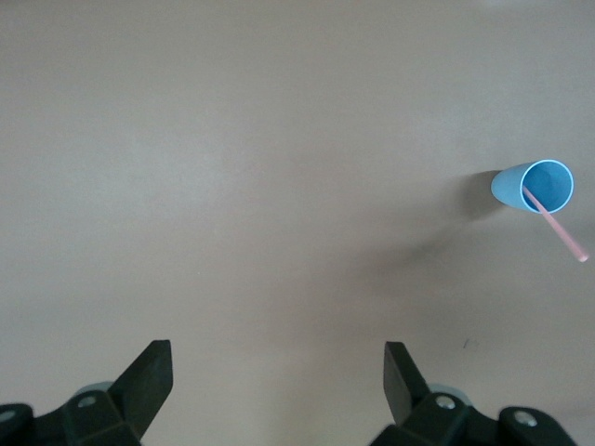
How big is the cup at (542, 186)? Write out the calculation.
Real size: about 12.0 cm
Endpoints: (491, 186), (574, 186)
Size in pixels = 574 - 491 = 83 px
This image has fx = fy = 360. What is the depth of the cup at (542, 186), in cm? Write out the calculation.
Depth = focal length * real size / size in pixels = 360 * 12.0 / 83 = 52.0 cm
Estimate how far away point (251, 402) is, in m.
0.657
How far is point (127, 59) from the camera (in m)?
0.588
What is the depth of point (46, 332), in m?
0.640
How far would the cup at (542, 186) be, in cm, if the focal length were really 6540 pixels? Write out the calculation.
Depth = focal length * real size / size in pixels = 6540 * 12.0 / 83 = 945.5 cm
